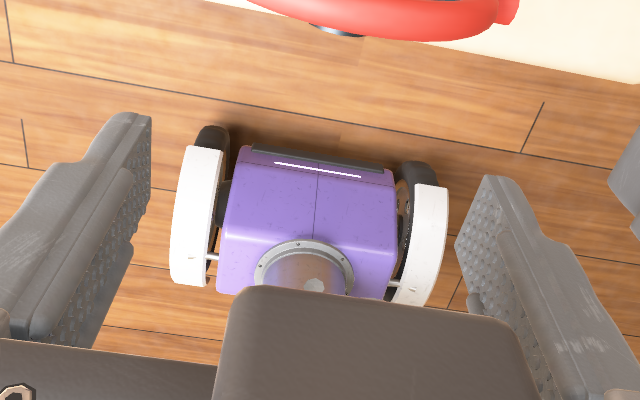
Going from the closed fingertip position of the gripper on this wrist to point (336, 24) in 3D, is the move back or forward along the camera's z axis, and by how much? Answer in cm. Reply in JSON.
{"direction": "forward", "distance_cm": 4.6}

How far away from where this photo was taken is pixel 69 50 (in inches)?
46.23

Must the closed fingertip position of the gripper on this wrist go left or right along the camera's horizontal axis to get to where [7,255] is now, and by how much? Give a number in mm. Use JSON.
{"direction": "left", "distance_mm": 53}

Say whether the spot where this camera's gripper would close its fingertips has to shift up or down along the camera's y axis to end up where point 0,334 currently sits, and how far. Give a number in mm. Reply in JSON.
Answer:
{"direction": "down", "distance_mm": 25}

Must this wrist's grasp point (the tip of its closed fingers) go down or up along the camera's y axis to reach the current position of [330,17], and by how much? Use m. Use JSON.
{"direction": "up", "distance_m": 0.065}

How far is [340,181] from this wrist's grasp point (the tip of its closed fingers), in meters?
0.955

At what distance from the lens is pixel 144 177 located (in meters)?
0.145

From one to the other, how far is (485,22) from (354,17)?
0.065 m

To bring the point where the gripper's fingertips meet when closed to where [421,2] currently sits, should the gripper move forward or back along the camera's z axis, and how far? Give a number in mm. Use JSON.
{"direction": "forward", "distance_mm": 50}

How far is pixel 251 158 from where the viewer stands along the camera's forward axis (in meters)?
1.115

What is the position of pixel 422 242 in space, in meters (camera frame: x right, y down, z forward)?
(0.203, 0.084, 1.057)

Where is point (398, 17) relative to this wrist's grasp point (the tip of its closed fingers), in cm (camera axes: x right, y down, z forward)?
(3.1, -6.5, 4.5)

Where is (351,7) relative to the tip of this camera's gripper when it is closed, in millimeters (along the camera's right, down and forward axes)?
(13, -68, 42)

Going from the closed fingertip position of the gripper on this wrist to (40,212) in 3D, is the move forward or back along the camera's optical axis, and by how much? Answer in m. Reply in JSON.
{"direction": "back", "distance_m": 0.054}

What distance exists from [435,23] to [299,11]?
0.054 metres

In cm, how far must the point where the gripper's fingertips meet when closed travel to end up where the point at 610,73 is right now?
37.1

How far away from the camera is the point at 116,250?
0.131 m

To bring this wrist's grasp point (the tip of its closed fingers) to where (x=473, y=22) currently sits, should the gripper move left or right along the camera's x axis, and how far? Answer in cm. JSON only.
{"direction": "right", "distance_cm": 6.6}

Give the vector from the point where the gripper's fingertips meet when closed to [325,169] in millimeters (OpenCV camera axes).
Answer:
(13, -61, 978)
